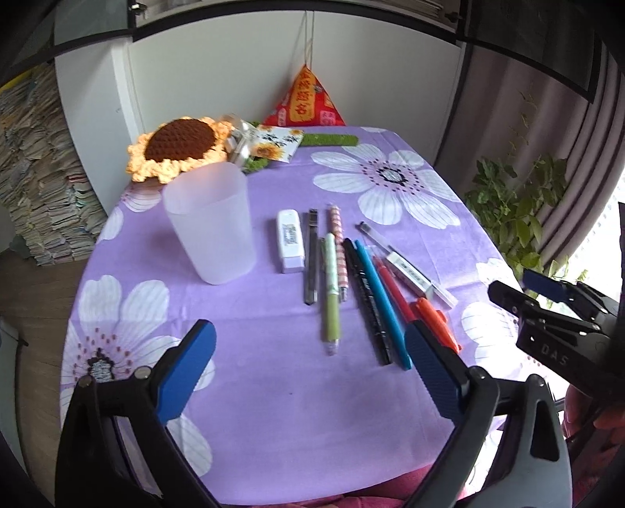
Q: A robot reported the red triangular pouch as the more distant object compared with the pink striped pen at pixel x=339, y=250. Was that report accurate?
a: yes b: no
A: a
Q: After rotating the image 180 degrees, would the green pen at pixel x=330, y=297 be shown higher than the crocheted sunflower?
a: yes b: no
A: a
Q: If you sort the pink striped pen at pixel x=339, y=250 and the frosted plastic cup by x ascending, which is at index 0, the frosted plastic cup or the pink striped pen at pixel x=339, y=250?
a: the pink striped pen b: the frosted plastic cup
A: b
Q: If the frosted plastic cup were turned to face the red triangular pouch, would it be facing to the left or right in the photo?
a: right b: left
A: a
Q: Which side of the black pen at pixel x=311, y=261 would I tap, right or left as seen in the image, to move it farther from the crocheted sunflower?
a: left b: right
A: a
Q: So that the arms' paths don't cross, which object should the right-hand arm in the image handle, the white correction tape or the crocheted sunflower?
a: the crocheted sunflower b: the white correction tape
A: b
